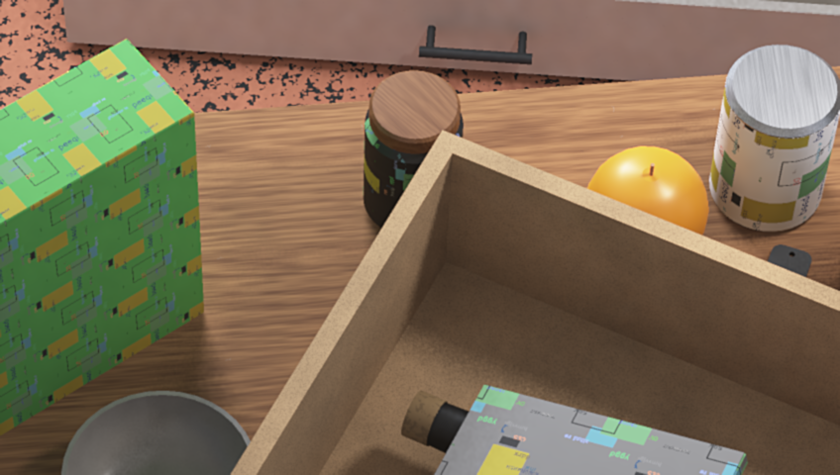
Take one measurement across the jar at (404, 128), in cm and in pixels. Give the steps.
True span: about 8.2 cm
Edge pixels: (363, 174), (446, 82)
Span in pixels = sqrt((446 - 363)^2 + (174 - 82)^2) = 124 px
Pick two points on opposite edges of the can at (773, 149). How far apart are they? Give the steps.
True span: about 12.6 cm
Edge pixels: (760, 231), (791, 45)
Span in pixels = sqrt((791 - 760)^2 + (231 - 45)^2) = 189 px
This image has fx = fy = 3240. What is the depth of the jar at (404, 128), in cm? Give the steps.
Depth = focal length * true span / span in pixels = 3240 * 8.2 / 124 = 214.3 cm
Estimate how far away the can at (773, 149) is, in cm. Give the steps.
Depth = focal length * true span / span in pixels = 3240 * 12.6 / 189 = 216.0 cm
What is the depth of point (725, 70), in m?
3.109
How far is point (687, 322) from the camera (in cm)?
200.8
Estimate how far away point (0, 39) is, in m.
3.162
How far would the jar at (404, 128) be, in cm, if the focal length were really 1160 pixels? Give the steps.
Depth = focal length * true span / span in pixels = 1160 * 8.2 / 124 = 76.7 cm
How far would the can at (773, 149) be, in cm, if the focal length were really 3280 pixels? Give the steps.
Depth = focal length * true span / span in pixels = 3280 * 12.6 / 189 = 218.7 cm
